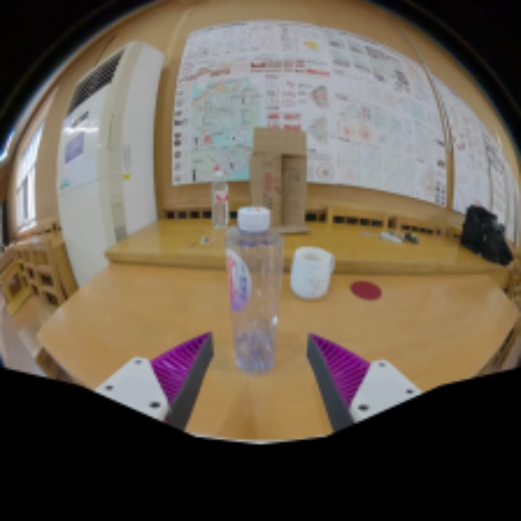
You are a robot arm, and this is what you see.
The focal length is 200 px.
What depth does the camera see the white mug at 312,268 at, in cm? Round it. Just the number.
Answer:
41
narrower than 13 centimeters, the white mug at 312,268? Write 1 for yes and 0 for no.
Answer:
1
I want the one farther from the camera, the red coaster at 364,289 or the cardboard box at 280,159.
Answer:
cardboard box
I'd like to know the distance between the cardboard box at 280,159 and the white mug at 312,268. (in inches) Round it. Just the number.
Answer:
19
